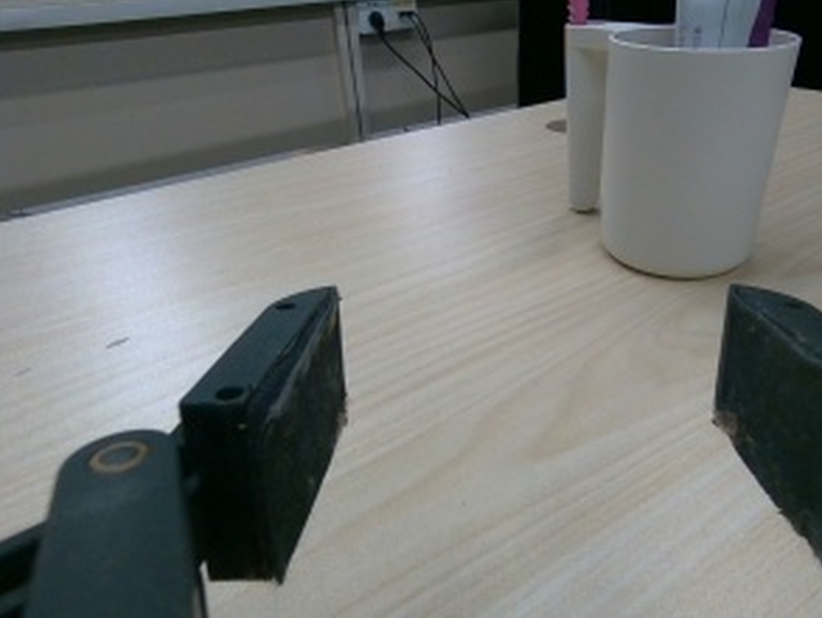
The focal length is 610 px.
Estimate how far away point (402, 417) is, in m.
0.200
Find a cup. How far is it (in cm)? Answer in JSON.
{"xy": [694, 99], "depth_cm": 23.0}
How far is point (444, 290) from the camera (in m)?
0.273
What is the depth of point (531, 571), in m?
0.149
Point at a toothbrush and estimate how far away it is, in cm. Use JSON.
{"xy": [579, 9], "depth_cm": 29.6}
